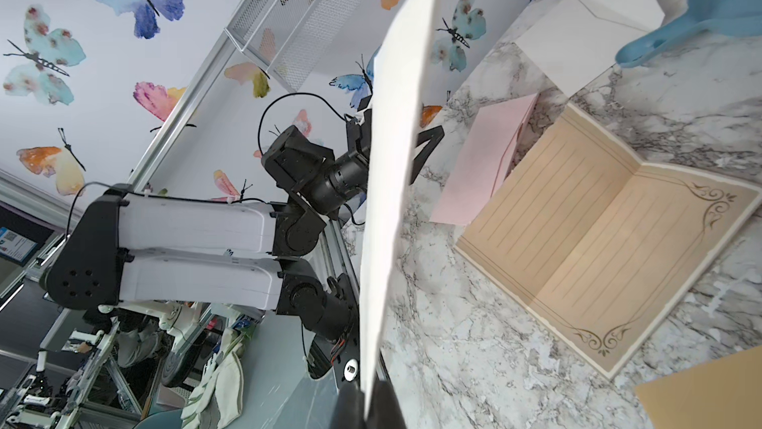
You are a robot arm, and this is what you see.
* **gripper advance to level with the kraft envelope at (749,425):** 7.6 cm
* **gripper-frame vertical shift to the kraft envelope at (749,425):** down by 12.3 cm
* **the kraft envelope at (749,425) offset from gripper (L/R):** right by 25.1 cm
